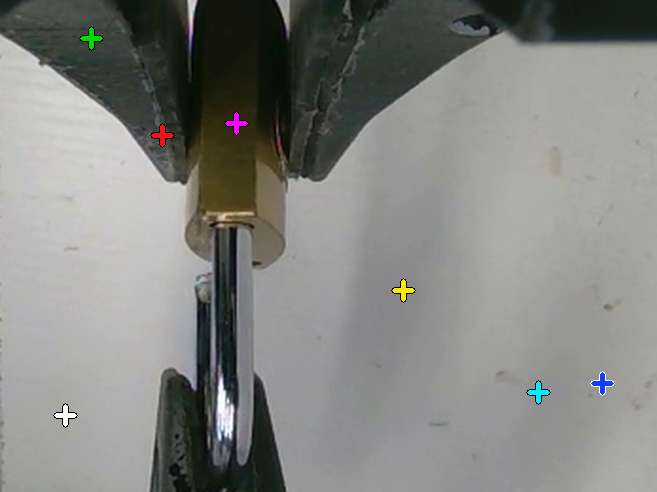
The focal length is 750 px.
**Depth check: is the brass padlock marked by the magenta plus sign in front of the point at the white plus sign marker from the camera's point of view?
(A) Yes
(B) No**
(A) Yes

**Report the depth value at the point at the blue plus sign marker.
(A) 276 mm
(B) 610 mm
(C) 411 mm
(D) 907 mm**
(A) 276 mm

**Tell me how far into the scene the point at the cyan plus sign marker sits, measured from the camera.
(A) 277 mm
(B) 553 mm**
(A) 277 mm

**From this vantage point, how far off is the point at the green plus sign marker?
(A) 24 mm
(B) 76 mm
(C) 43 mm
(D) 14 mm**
(B) 76 mm

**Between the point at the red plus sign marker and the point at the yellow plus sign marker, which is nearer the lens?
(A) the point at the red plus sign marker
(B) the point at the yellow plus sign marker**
(A) the point at the red plus sign marker

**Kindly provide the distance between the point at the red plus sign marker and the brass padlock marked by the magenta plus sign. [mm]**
11 mm.

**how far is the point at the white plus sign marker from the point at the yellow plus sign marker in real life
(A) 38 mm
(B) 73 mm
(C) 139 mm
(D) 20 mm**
(C) 139 mm

